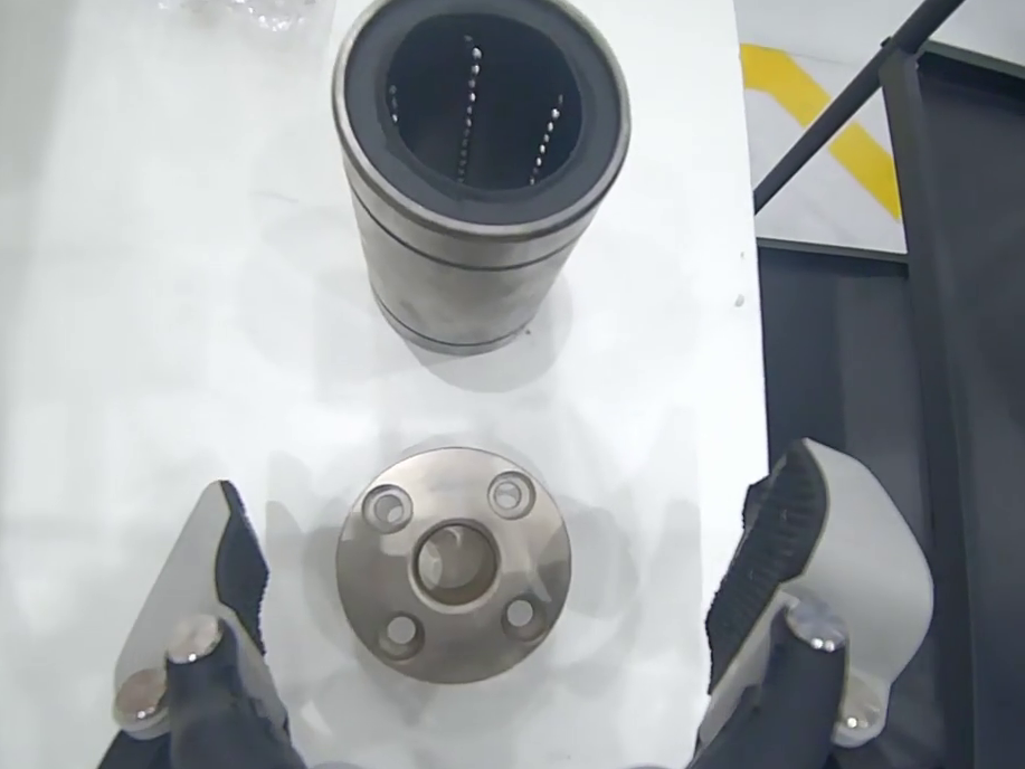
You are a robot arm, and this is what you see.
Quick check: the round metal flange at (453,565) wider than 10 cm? no
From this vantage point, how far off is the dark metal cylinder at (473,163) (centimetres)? 13.1 cm
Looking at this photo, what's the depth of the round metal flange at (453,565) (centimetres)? 12.3 cm
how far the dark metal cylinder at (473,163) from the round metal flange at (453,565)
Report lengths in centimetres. 9.8 cm
